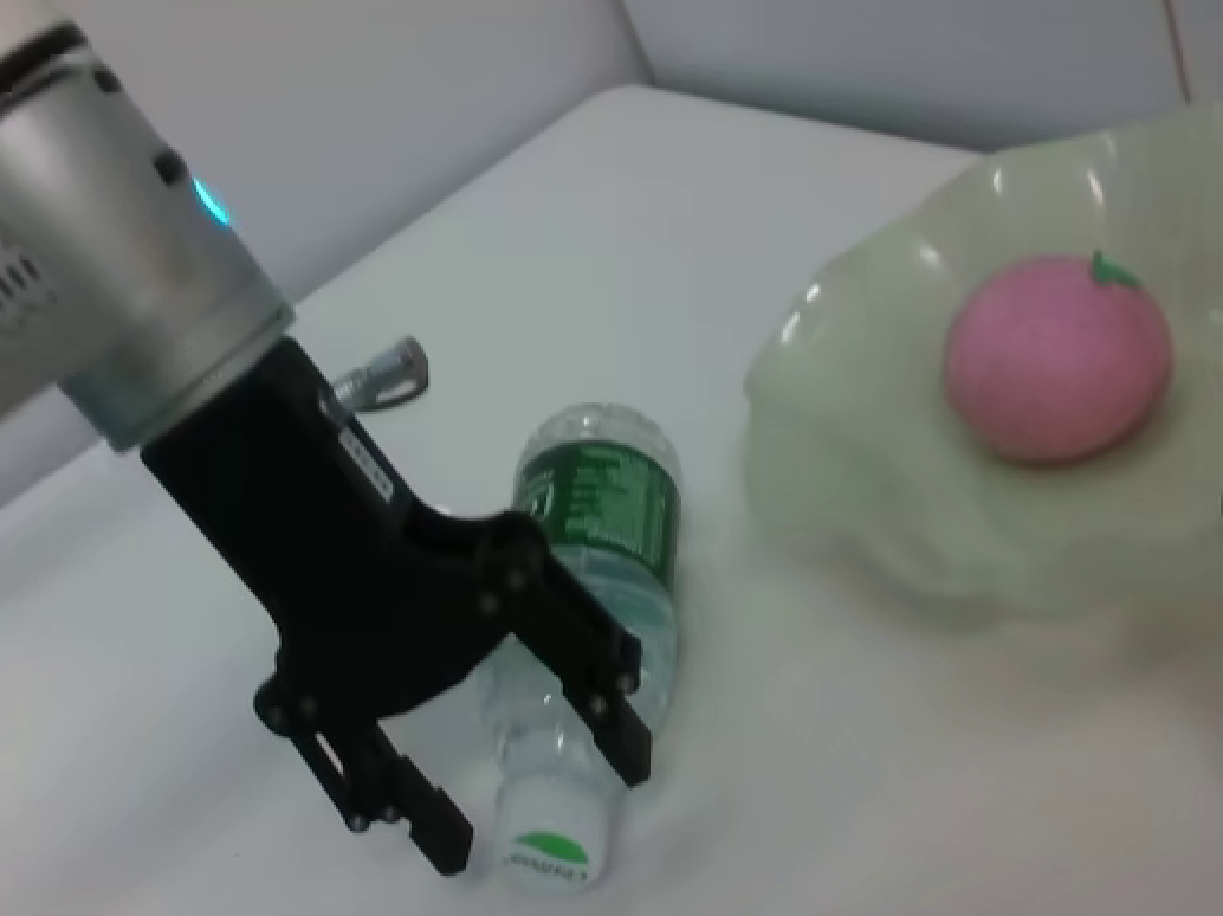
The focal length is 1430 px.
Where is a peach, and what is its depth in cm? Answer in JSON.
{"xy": [1056, 353], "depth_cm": 42.3}
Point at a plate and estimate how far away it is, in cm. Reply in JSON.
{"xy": [845, 462], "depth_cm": 46.3}
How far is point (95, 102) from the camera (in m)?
0.291
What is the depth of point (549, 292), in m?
0.708
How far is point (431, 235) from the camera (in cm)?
82.9
